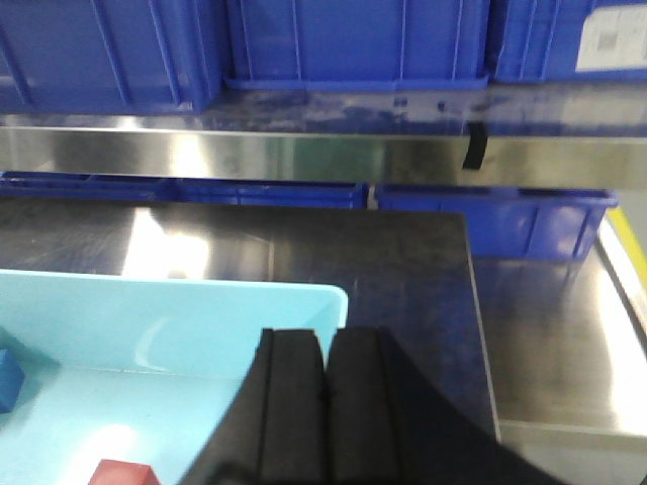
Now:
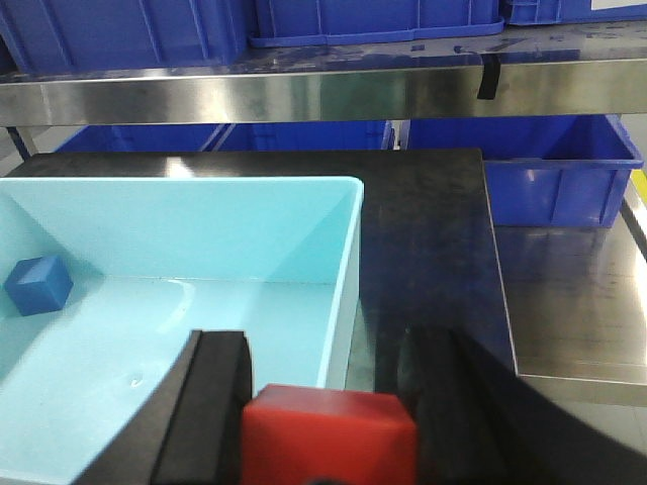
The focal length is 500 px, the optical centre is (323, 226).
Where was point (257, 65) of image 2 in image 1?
[232, 119]
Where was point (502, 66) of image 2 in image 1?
[490, 139]
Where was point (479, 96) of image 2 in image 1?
[464, 166]
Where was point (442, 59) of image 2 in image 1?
[426, 125]
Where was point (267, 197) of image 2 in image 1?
[242, 302]
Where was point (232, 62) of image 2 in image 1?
[204, 107]
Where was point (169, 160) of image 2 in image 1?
[136, 211]
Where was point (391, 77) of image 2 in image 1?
[373, 143]
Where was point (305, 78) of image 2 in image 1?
[283, 139]
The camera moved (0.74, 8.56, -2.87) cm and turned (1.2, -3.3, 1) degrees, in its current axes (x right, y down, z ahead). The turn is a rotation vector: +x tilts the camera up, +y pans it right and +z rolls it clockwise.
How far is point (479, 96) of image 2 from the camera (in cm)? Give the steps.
Same point in image 1: (464, 166)
Lens distortion: small
Without the rotation = (464, 166) rotated by (-1.2, 3.3, -1) degrees = (494, 173)
Shift in y = 173 - 96 = 77 px
Pixels from centre = 173 - 226 = -53 px
Depth = (focal length * move down - pixels from centre * move ahead) / shift = (500 * 8.56 - (-53) * (-2.87)) / 77 = (4280 - 152.11) / 77 = 4127.89 / 77 = 53.6 cm
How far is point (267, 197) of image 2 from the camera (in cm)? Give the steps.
Same point in image 1: (242, 302)
Lens distortion: small
Without the rotation = (242, 302) rotated by (-1.2, 3.3, -1) degrees = (273, 313)
Shift in y = 313 - 197 = 116 px
Pixels from centre = 313 - 226 = 87 px
Depth = (focal length * move down - pixels from centre * move ahead) / shift = (500 * 8.56 - 87 * (-2.87)) / 116 = (4280 - (-249.69)) / 116 = 4529.69 / 116 = 39.0 cm
